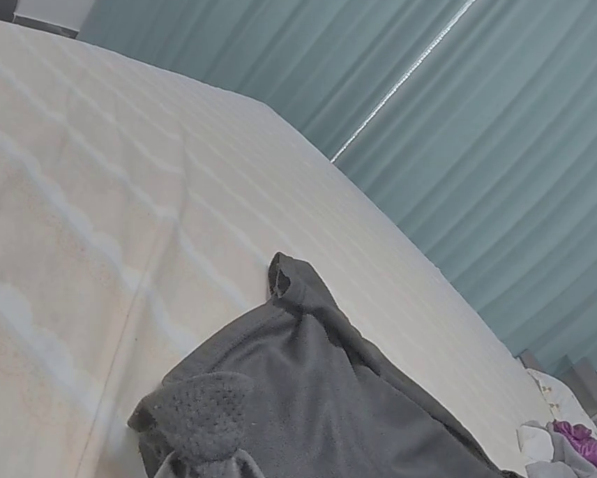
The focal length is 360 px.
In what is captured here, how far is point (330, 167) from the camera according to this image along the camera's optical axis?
1.243 metres

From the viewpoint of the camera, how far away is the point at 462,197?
1.569m

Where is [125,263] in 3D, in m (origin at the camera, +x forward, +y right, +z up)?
(0.203, -0.104, -0.014)

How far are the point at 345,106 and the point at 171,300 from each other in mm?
1528

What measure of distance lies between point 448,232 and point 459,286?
257 millimetres

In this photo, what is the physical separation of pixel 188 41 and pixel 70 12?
0.774 meters

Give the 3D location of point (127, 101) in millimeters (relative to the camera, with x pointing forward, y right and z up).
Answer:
(407, -207, 178)

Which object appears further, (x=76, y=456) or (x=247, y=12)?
(x=247, y=12)

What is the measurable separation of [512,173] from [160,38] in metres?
1.772

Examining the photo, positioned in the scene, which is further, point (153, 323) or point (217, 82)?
point (217, 82)

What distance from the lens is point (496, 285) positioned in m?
1.620

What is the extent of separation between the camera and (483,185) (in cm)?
153.9

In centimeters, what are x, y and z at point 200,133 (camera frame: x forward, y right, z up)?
(50.4, -13.7, 15.5)

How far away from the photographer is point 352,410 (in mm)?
242

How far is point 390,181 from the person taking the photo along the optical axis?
162.0 centimetres

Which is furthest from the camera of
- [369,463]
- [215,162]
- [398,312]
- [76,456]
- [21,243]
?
[398,312]

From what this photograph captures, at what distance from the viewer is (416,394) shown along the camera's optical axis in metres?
0.337

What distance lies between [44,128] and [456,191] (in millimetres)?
1604

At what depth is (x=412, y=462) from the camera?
0.255 m

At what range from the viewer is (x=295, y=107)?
162.2cm

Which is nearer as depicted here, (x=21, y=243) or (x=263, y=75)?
(x=21, y=243)

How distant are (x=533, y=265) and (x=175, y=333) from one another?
1.784m

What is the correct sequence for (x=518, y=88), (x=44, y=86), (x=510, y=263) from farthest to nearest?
(x=510, y=263) > (x=518, y=88) > (x=44, y=86)
